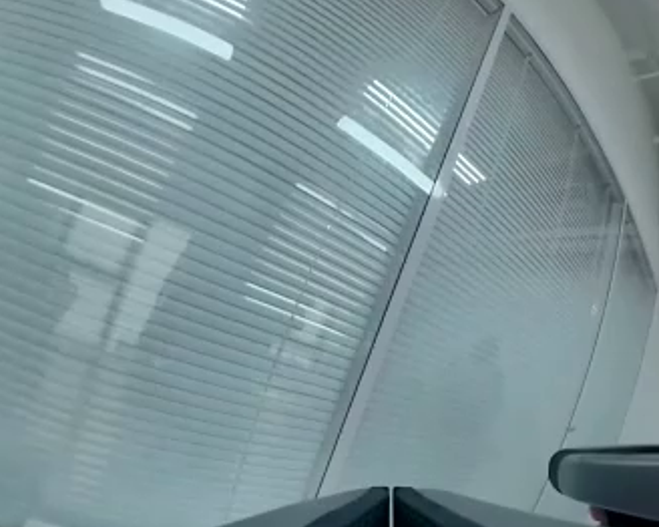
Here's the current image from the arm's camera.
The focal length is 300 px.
I'd like the distance from the camera to the spot at pixel column 141, row 186. (in mm) Roughly is fine.
Answer:
approx. 441 mm
What distance is there between the spot at pixel column 141, row 186 and the spot at pixel column 290, row 85? (in mm) Roughly is fine.
Answer:
approx. 296 mm
Tell me how far into the scene the spot at pixel column 308, row 246 sits, measured from the camera. (in mm) Roughly is fine.
Answer:
approx. 537 mm
Between the spot at pixel column 290, row 85 and the spot at pixel column 513, row 182, which is further from where the shot was taken?
Answer:
the spot at pixel column 513, row 182
From where the camera sits, does the spot at pixel column 481, row 409 lie nearer than the spot at pixel column 185, row 135? True or false?
Answer:
false
